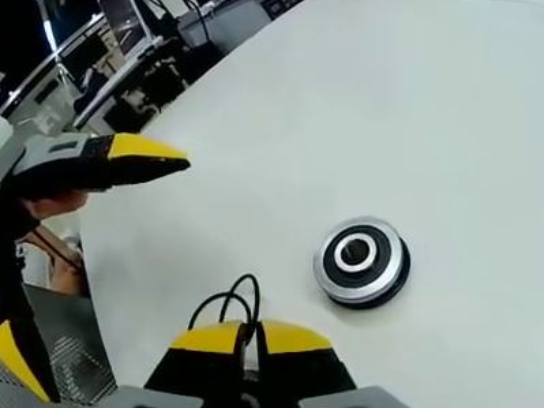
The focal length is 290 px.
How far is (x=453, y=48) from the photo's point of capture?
8.20 inches

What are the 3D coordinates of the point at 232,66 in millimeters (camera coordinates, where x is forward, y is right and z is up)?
(481, -68, 250)

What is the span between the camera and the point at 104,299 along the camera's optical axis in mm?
221

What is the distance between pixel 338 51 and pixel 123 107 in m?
3.475

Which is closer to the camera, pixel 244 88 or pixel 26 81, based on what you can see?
pixel 244 88

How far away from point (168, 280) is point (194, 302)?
0.036 metres

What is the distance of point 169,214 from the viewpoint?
257mm

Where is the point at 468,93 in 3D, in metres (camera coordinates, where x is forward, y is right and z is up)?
(0.169, 0.150, 0.078)

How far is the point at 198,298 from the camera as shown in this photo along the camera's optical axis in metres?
0.176

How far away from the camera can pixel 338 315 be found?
0.420 feet

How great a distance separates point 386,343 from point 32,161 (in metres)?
0.227

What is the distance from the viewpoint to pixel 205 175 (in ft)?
0.891

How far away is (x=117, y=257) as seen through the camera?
0.256 m

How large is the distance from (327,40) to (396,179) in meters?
0.286

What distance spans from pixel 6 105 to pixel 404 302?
609.1cm

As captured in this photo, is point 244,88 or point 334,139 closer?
point 334,139

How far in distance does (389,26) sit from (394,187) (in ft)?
0.876

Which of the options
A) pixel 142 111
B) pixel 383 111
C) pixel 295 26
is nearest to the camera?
pixel 383 111

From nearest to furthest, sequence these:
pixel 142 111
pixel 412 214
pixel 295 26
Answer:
pixel 412 214 → pixel 295 26 → pixel 142 111

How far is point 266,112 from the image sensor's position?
0.293 meters

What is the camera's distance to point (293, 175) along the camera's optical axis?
0.685 feet

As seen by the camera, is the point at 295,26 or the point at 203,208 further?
the point at 295,26

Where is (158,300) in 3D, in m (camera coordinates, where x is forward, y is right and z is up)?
(0.190, -0.080, -0.071)
